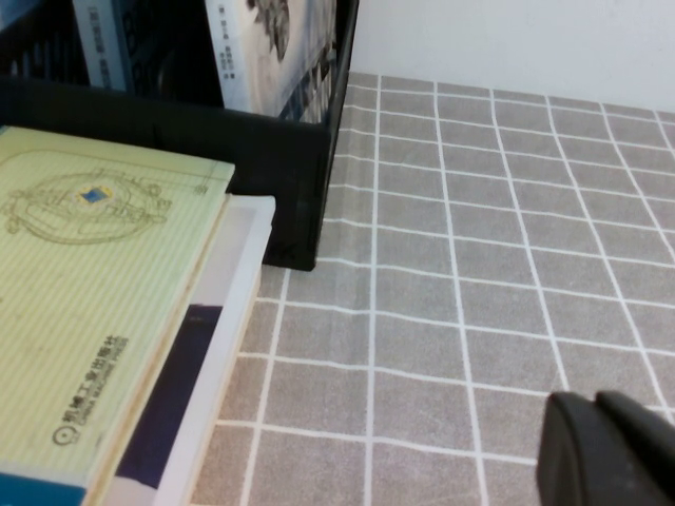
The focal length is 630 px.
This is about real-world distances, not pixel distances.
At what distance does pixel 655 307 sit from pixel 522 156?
167 millimetres

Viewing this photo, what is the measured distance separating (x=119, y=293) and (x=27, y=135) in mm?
122

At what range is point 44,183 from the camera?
0.278 metres

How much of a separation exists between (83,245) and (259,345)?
98 millimetres

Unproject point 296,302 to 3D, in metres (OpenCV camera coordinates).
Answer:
(-0.017, 0.021, 0.336)

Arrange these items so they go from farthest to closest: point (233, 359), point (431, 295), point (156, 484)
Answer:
point (431, 295)
point (233, 359)
point (156, 484)

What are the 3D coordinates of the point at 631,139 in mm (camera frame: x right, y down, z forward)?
(254, -103, 538)

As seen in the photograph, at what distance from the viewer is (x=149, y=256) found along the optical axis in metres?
0.251

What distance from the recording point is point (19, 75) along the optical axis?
12.97 inches

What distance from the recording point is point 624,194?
47.0cm

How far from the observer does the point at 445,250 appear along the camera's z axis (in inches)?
15.39

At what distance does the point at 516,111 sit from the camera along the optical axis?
0.550m

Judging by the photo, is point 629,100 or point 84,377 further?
point 629,100

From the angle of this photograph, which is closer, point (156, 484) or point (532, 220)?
point (156, 484)

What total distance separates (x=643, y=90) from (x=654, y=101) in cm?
1.7

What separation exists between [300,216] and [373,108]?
22.4 cm

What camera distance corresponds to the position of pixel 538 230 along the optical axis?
16.59 inches

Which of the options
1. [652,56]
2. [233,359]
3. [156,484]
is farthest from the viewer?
[652,56]

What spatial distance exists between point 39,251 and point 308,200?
0.424 ft

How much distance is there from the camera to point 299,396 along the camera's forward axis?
0.290 meters

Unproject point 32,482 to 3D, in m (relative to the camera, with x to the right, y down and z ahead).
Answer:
(-0.081, 0.060, 0.175)

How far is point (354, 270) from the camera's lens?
36.4 cm

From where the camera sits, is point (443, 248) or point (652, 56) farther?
point (652, 56)
